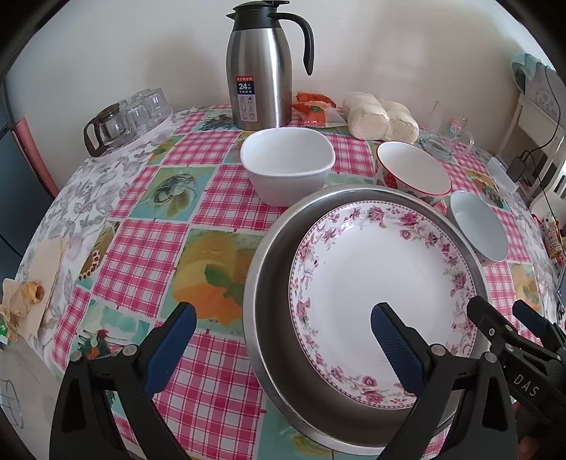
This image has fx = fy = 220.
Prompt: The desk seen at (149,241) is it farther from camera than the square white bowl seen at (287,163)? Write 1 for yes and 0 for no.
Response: 0

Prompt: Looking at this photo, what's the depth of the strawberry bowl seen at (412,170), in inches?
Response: About 10.4 inches from the camera.

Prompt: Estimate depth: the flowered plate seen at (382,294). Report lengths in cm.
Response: Around 17.5 centimetres.

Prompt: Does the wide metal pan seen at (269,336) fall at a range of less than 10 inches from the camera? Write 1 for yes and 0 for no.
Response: 1

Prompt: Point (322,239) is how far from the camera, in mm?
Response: Estimated at 181 millimetres.

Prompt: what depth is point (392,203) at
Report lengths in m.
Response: That's 0.190 metres.

